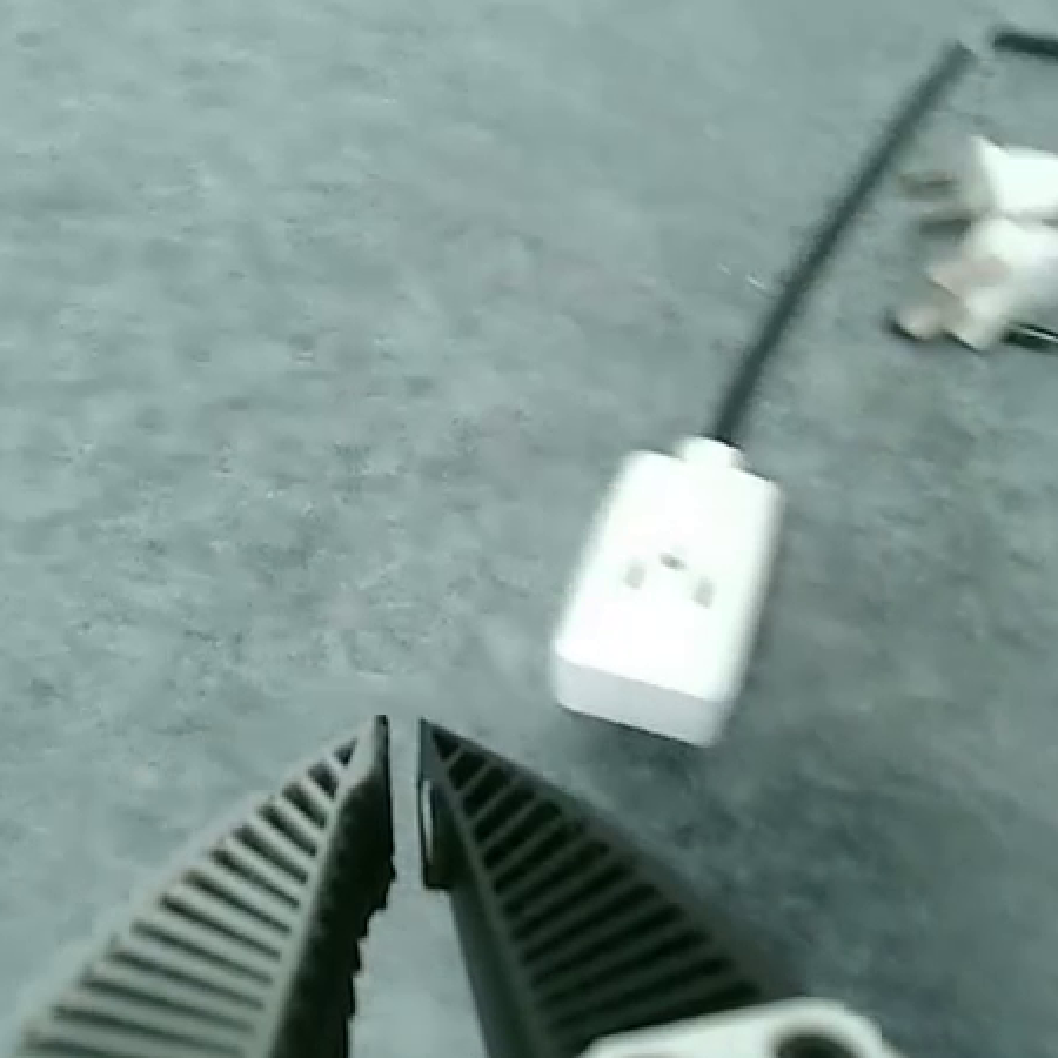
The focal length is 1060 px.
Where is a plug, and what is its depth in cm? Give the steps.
Pixel: (659, 621)
Opposite edges: (581, 558), (760, 608)
Size in the image = √((760 − 581)² + (608 − 558)²) = 186 px
Real size ≈ 3.1 cm
Distance from the camera = focal length × real size / size in the image = 1060 × 3.1 / 186 = 17.7 cm
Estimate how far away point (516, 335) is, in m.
0.233
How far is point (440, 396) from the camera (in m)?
0.227
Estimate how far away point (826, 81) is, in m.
0.261
